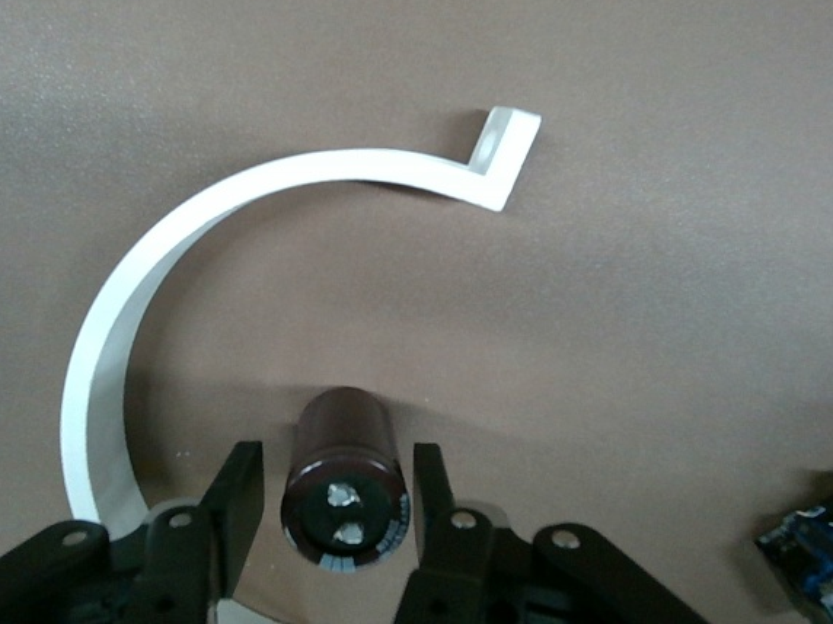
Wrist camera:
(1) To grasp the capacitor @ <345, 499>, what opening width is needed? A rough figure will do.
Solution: approx. 27 mm
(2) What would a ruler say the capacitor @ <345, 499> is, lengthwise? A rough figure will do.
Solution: approx. 49 mm
